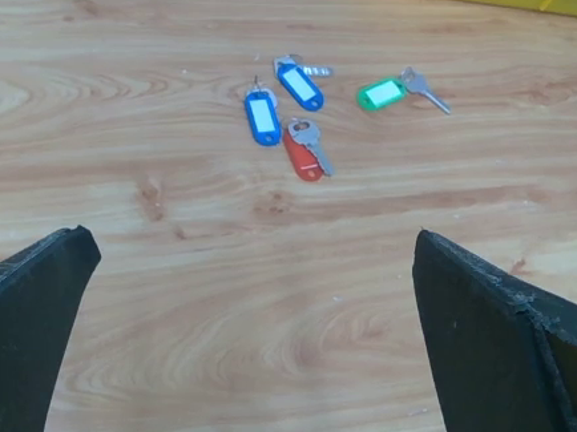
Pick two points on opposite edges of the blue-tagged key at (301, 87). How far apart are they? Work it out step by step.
Physical span ≈ 4.9 cm
Edge pixels: (280, 64), (319, 107)
Span in pixels = √((319 − 280)² + (107 − 64)²) = 58 px
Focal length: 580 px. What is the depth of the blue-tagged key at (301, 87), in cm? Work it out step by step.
Depth = focal length × physical span ÷ span in pixels = 580 × 4.9 ÷ 58 = 49.0 cm
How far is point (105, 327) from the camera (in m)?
0.355
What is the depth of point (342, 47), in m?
0.509
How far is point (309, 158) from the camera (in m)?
0.442
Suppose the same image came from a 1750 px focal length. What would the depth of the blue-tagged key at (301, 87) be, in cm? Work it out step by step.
Depth = focal length × physical span ÷ span in pixels = 1750 × 4.9 ÷ 58 = 147.8 cm
